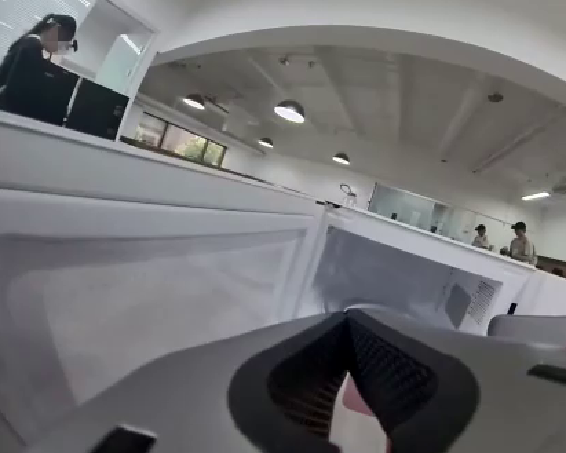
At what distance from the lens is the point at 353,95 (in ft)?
9.408

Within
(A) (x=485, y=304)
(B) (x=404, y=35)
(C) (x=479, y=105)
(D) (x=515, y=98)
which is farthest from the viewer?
(C) (x=479, y=105)

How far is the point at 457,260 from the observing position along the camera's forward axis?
21.1 centimetres

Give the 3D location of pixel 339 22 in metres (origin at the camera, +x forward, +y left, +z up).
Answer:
(0.928, -0.268, 1.277)

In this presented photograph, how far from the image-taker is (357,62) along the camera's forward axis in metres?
2.160

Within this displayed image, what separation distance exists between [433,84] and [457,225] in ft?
9.626

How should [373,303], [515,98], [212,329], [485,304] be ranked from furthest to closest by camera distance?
[515,98]
[373,303]
[485,304]
[212,329]

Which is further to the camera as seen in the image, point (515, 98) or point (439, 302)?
point (515, 98)

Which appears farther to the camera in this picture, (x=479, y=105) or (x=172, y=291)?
(x=479, y=105)

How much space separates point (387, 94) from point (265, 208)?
3380mm

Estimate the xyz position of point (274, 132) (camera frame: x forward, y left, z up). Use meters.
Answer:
(4.702, 0.262, 2.194)

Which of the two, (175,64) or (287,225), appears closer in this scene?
(287,225)

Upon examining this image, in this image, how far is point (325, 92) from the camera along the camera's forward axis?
3.023 metres

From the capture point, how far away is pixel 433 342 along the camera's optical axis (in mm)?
60

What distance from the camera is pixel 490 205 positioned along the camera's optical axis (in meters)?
2.940

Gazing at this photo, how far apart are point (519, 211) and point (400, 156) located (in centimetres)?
303.2

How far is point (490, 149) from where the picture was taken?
2223 millimetres

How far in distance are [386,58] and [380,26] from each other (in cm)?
155.2

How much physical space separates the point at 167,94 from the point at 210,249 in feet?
15.503

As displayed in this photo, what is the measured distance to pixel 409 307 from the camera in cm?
45.8

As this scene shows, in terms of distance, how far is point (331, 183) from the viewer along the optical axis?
428.3 centimetres

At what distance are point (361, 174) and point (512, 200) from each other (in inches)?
137.76

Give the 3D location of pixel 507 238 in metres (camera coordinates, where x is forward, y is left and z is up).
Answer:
(2.679, -4.475, -0.359)
